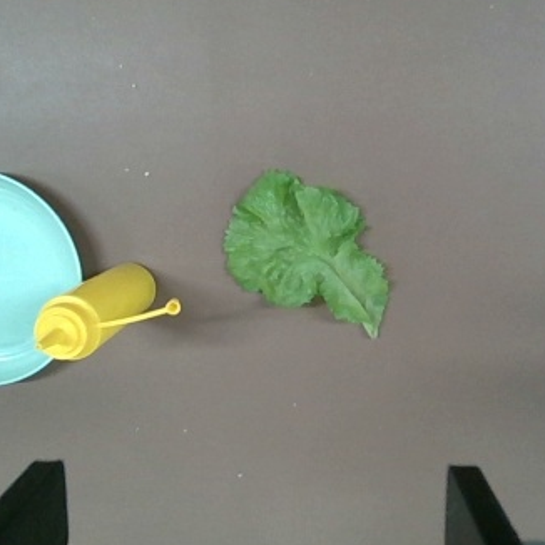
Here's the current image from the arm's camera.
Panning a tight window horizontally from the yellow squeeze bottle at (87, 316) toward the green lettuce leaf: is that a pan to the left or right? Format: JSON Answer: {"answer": "right"}
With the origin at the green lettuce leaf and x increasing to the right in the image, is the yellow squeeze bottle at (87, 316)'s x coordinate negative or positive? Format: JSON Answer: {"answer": "negative"}
